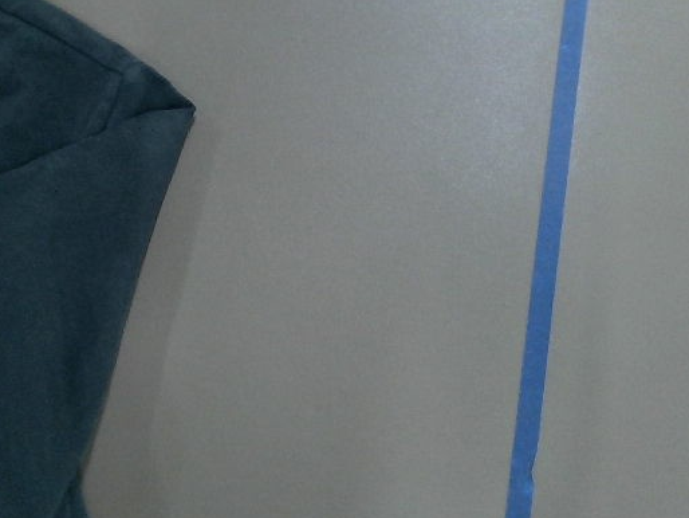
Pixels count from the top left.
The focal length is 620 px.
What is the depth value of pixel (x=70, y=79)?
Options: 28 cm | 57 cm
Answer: 28 cm
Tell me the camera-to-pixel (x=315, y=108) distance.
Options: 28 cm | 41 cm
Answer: 28 cm
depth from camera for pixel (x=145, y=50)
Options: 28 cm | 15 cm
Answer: 28 cm
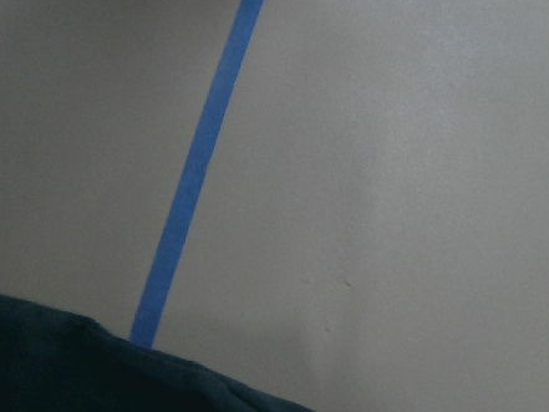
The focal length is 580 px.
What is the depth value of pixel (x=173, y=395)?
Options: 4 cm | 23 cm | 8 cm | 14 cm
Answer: 23 cm
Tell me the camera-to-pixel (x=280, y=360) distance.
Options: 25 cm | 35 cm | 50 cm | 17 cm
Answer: 25 cm
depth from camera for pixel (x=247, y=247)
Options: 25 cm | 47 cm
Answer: 25 cm
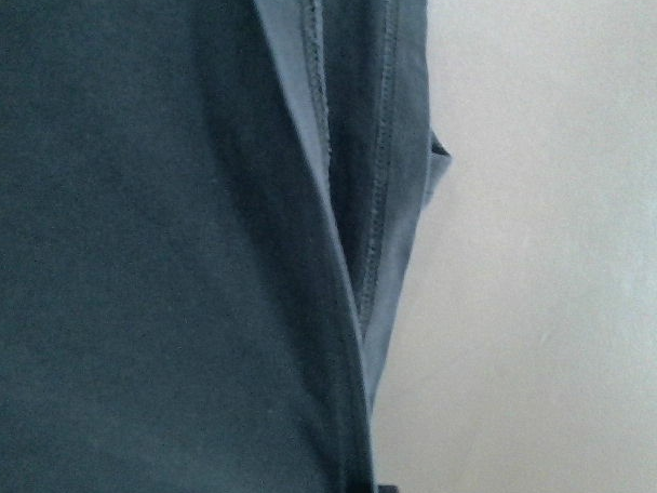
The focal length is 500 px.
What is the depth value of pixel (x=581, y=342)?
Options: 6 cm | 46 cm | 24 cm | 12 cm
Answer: 24 cm
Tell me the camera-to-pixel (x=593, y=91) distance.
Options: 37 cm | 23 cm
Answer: 23 cm
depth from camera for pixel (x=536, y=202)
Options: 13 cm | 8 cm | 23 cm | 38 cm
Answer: 23 cm
